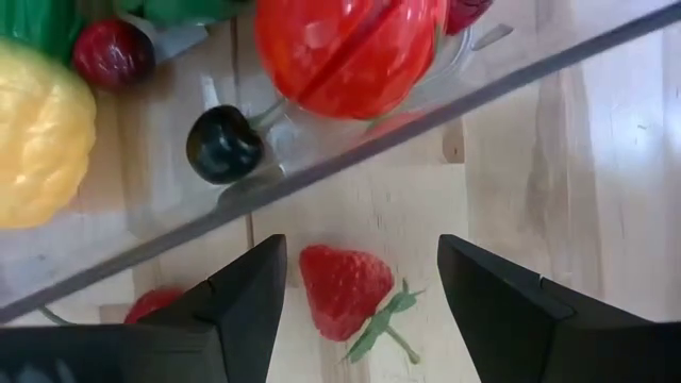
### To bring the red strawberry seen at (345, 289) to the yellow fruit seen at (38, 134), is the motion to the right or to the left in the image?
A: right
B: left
B

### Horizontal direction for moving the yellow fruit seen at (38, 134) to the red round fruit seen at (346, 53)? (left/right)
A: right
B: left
A

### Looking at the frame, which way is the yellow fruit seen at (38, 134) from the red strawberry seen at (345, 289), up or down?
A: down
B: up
B

